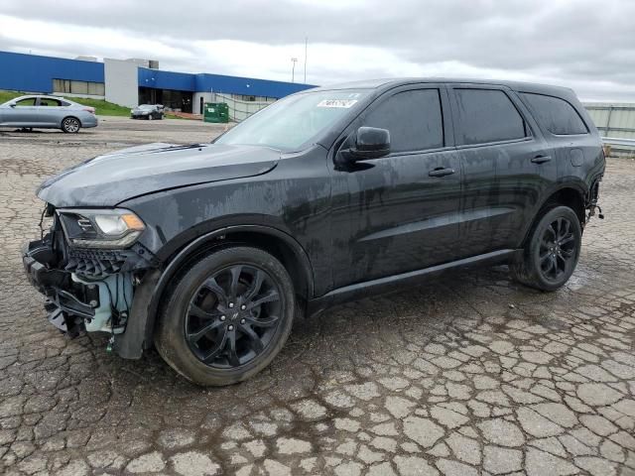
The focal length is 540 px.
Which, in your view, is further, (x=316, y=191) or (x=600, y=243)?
(x=600, y=243)

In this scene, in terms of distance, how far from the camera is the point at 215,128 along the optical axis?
33625 millimetres

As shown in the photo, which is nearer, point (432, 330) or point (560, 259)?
point (432, 330)

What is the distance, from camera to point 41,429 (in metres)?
2.60

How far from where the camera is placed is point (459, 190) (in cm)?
380

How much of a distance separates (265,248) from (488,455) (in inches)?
62.9

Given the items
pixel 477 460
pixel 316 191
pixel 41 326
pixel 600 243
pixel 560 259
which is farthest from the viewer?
pixel 600 243

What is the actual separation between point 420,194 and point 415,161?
23cm

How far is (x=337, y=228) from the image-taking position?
323 centimetres

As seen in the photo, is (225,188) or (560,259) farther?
(560,259)

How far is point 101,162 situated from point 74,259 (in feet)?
2.71

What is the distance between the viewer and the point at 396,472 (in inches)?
94.0

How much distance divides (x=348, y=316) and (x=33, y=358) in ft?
7.08

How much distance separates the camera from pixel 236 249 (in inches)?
114

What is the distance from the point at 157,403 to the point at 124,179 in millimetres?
1199

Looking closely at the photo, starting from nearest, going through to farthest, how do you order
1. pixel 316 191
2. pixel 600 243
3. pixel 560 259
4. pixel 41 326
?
pixel 316 191
pixel 41 326
pixel 560 259
pixel 600 243

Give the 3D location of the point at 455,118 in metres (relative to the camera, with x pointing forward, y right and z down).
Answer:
(3.91, 1.01, -0.87)

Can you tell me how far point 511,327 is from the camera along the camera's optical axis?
13.3 feet

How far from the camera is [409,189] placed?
3514 mm

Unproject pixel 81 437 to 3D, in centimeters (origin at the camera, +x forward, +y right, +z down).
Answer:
(255, -112, 95)

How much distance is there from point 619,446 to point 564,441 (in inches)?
10.5

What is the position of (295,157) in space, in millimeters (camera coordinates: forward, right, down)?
(3146, -131, -474)

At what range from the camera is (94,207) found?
2.64 meters
